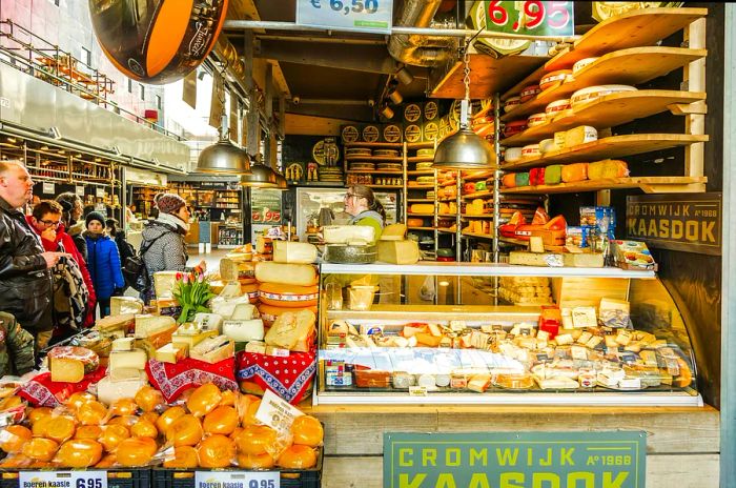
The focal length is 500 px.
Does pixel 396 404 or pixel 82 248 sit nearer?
pixel 396 404

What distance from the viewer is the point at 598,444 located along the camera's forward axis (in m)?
2.39

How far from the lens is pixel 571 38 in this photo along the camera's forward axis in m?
2.87

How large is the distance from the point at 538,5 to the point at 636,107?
84 cm

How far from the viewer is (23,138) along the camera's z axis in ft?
27.0

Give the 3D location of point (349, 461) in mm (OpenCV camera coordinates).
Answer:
(-88, 1043, 2387)

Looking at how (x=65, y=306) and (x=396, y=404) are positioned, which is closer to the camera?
(x=396, y=404)

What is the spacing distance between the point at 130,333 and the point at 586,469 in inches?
97.8

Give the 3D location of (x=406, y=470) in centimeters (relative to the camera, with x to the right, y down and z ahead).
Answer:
(18, 108, 238)

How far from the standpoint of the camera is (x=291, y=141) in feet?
35.9

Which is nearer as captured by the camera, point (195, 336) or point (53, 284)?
point (195, 336)

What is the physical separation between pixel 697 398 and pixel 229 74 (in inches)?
201

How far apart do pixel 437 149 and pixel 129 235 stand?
1206 centimetres

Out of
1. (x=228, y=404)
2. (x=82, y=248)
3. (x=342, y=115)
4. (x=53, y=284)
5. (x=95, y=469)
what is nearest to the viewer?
(x=95, y=469)

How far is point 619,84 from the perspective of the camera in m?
3.22

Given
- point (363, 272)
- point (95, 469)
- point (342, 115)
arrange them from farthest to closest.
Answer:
point (342, 115)
point (363, 272)
point (95, 469)

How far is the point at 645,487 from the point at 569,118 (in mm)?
2276

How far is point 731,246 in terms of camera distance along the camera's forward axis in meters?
2.40

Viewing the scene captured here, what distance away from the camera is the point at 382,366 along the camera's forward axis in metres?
2.60

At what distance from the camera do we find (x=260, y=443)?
1869mm

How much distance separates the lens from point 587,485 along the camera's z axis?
7.77ft

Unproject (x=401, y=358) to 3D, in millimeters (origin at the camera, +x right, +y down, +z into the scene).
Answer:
(179, 617, 2686)

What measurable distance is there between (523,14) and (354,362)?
219 centimetres
